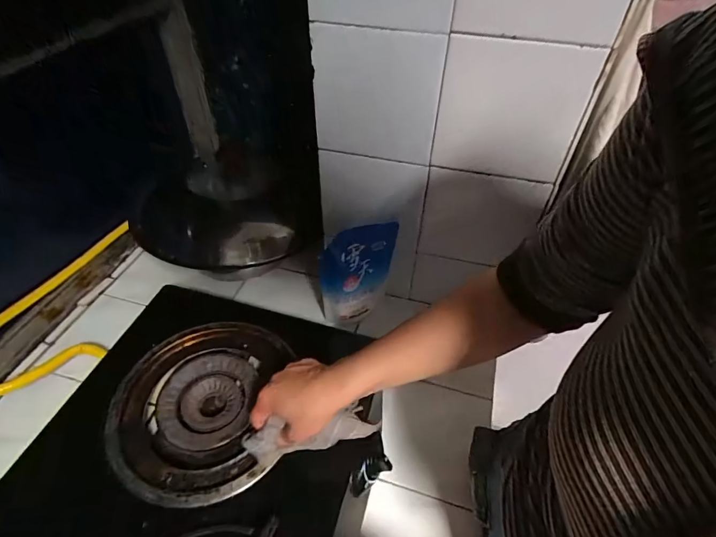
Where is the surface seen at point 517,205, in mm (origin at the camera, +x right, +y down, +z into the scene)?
(206, -82, 526)

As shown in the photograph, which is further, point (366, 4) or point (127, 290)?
point (127, 290)

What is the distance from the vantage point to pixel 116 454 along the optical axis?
0.437 meters

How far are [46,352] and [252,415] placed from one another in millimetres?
398

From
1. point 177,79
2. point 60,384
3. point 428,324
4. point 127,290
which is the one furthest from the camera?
point 177,79

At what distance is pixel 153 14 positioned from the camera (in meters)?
0.721

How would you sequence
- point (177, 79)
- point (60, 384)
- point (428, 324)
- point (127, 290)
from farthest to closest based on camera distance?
point (177, 79) → point (127, 290) → point (60, 384) → point (428, 324)

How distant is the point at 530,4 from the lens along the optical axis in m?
0.420

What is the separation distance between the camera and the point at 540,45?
1.290ft

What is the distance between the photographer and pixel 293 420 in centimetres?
40.3

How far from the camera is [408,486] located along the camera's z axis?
1.655 feet

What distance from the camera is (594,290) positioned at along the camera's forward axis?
311mm

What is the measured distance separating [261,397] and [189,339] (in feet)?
0.608

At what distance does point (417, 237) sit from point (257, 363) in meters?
0.294

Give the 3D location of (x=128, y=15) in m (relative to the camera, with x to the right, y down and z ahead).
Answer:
(-0.403, -0.444, 0.712)

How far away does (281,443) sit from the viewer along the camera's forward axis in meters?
0.449

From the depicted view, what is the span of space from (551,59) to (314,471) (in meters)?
0.542

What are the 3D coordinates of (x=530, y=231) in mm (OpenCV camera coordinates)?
(232, -50, 547)

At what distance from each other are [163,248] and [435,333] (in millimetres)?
446

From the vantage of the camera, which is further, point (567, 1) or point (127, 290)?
point (127, 290)

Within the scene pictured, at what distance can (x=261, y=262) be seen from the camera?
63.0 centimetres

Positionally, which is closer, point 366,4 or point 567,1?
point 567,1

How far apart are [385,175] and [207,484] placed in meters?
0.420
